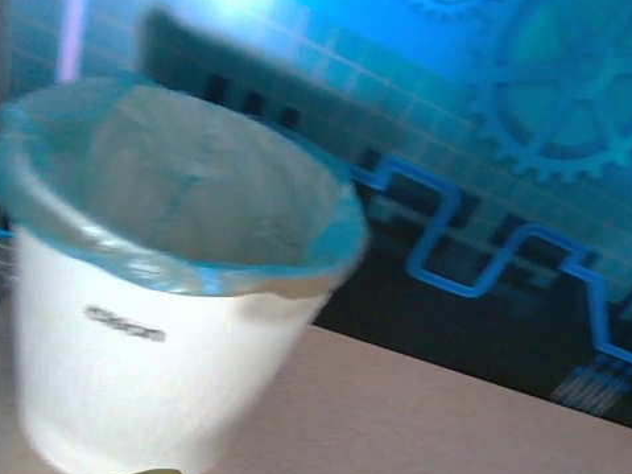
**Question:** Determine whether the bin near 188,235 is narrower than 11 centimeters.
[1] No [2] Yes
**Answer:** 1

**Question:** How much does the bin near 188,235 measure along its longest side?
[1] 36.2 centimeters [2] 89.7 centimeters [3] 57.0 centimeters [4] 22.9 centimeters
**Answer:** 1

